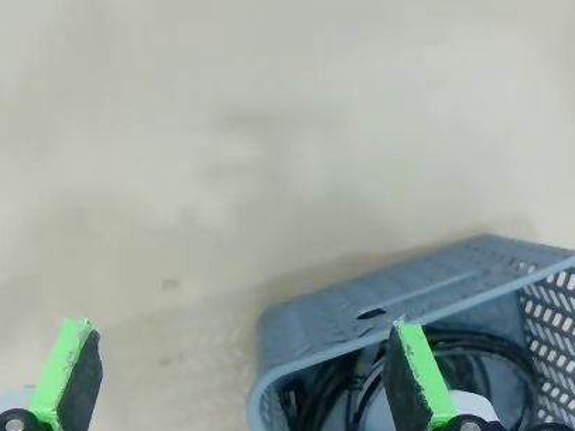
What depth would a depth sensor at the camera report for pixel <540, 82>?
1. 35.7 centimeters 2. 24.1 centimeters 3. 52.9 centimeters
1
Along the viewing direction, how far away is pixel <459, 64>?
1. 34.8 centimeters 2. 56.1 centimeters
1
From where this photo was taken, how far away is pixel <516, 379>?
1. 23.6 centimeters 2. 38.1 centimeters 3. 14.6 centimeters
2
Find the depth of pixel <208, 122>.
1. 120.3 centimeters 2. 33.8 centimeters 3. 63.8 centimeters
2
Please tell me the depth of pixel <514, 45> as seen from the camera.
1. 35.0 centimeters 2. 65.4 centimeters
1
From this vantage point, how far off is pixel <310, 246>?
1. 77.7 centimeters 2. 35.6 centimeters
2
Estimate depth: pixel <561, 86>.
1. 36.0 centimeters 2. 56.4 centimeters
1
